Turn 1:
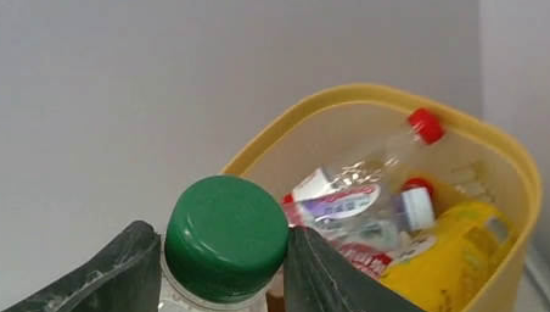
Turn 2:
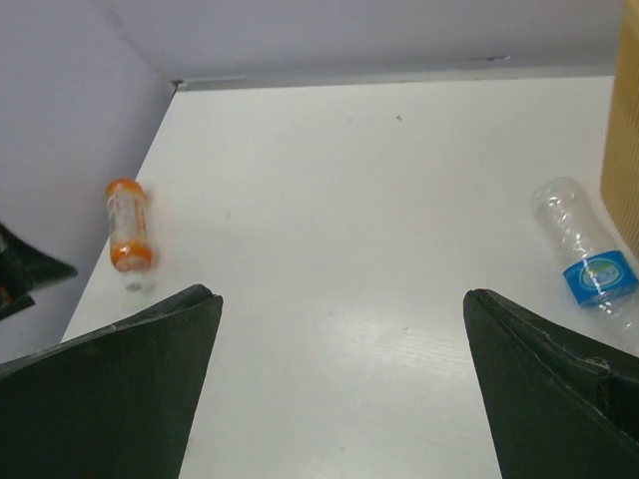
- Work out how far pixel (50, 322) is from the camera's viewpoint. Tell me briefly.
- The depth is 32.4 inches.
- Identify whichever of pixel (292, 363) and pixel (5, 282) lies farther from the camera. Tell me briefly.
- I'd go with pixel (292, 363).
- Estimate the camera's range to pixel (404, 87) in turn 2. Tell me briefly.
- It's about 27.3 inches away.
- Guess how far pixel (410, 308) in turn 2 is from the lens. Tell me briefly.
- Close to 21.7 inches.
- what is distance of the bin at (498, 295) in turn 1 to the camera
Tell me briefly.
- The camera is 15.3 inches from the bin at (498, 295) in turn 1.
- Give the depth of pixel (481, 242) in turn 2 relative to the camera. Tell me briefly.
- Close to 21.5 inches.
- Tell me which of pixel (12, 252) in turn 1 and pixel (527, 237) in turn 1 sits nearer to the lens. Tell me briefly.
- Closer: pixel (527, 237) in turn 1
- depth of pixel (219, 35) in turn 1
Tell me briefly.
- 21.4 inches.
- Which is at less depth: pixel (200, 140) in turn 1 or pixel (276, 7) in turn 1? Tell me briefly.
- It looks like pixel (276, 7) in turn 1 is nearer.
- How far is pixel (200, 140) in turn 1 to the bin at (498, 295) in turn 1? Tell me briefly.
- About 14.5 inches apart.
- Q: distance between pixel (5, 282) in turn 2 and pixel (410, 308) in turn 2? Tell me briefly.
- Somewhere around 18.3 inches.
